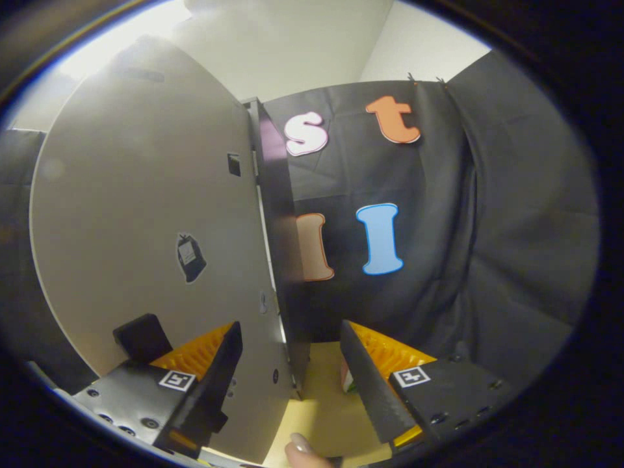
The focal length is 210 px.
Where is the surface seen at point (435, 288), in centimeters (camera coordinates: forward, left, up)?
(71.8, -49.2, -23.7)

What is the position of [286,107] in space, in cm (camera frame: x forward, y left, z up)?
(78.8, 10.0, 64.9)

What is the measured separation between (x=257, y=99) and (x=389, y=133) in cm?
53.3

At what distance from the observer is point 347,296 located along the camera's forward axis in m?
0.82

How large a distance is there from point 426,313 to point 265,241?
75.5cm

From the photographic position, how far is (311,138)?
30.28 inches

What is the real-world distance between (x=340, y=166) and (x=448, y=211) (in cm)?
44.2

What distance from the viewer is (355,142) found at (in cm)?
73.2

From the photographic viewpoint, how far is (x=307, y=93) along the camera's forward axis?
2.486 ft

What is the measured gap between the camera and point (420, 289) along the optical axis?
73.2 centimetres

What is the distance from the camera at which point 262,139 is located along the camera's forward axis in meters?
0.38

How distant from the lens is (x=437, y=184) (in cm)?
65.9

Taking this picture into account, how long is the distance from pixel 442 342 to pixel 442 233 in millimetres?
609

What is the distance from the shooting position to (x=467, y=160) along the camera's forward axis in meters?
0.60
